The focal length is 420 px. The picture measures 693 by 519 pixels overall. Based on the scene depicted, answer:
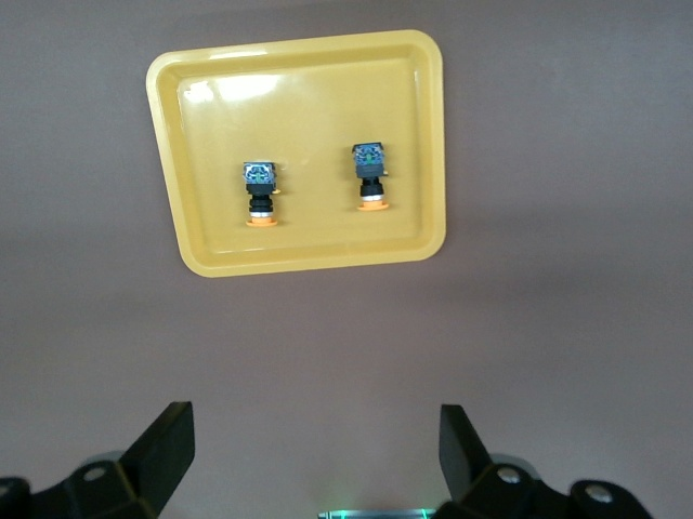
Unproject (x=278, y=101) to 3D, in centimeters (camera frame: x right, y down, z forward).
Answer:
(-8.5, -19.4, 50.5)

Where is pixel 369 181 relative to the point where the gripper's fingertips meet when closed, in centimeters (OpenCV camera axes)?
(3.6, -15.6, 34.3)

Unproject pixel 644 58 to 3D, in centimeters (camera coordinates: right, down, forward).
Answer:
(34.9, -23.9, 49.0)

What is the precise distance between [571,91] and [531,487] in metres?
0.527

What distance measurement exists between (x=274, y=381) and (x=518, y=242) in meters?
0.393

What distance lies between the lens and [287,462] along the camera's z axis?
0.654m

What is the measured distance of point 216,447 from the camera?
646 mm

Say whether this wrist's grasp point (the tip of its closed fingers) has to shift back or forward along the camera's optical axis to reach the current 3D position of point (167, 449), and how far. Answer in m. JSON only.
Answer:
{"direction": "back", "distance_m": 0.036}

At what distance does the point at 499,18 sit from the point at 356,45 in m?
0.169

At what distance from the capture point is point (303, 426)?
63.5 centimetres

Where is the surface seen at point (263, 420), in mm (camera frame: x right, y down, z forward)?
(-129, 241, 631)

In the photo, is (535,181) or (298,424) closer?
(535,181)

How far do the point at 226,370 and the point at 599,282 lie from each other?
0.538 m

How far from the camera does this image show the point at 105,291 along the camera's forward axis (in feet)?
1.880

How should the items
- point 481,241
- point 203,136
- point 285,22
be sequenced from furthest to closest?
point 481,241 → point 203,136 → point 285,22

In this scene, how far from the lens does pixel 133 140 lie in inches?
20.34

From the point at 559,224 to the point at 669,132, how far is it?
168 mm

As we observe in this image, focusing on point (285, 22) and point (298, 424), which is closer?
point (285, 22)

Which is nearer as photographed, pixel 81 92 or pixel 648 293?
pixel 81 92

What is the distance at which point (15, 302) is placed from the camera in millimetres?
577

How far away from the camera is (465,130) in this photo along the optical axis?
51.4cm

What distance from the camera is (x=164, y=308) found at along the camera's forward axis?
580mm

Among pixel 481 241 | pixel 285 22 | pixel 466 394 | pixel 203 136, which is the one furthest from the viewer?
pixel 466 394

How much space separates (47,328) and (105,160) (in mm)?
261

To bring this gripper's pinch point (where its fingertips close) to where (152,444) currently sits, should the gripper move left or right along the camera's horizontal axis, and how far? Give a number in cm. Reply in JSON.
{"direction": "left", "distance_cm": 4.6}

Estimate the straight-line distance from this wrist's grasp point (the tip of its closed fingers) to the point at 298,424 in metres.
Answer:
0.511

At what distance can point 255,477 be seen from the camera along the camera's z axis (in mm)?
663
